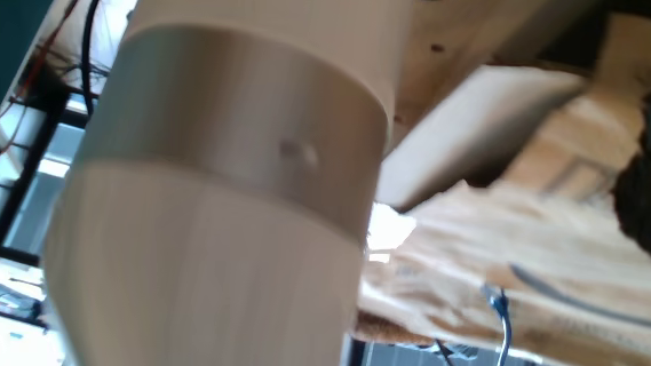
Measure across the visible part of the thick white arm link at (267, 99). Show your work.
Real size ≈ 8.2 cm
Edges: (111, 70), (389, 123)
Apparent size = √((389 − 111)² + (123 − 70)²) = 283 px
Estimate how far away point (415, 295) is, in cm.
63.9
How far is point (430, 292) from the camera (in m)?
0.625
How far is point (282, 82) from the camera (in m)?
0.183
